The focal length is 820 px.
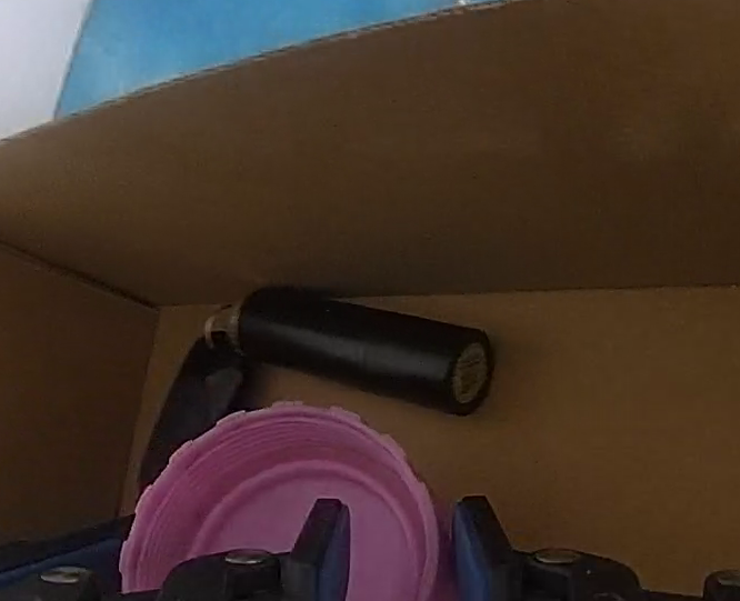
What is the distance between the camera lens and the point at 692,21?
0.100m

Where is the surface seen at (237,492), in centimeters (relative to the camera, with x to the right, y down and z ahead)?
(-2.6, 3.7, 15.7)

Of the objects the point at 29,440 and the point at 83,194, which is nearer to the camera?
the point at 83,194

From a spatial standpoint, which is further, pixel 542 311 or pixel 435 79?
pixel 542 311

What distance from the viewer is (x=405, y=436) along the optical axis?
0.230 m

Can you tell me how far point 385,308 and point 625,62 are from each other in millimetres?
137

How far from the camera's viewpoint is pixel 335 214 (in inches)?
7.39

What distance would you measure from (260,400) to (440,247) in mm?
93

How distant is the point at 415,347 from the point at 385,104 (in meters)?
0.087

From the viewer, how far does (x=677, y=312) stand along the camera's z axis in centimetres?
19.4

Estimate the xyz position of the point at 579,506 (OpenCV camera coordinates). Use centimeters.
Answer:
(5.1, 5.0, 19.6)

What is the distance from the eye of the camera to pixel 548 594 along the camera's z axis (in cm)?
9.7

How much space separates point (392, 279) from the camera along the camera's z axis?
224 mm

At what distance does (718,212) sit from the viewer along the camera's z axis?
0.150 meters

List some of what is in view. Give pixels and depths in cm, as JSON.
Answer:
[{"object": "box", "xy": [607, 147], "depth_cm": 13.7}, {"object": "lid", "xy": [251, 502], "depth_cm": 15.8}]

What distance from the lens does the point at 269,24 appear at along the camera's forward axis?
32.7 cm

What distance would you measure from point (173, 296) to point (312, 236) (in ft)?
0.312

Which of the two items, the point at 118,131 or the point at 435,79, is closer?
the point at 435,79
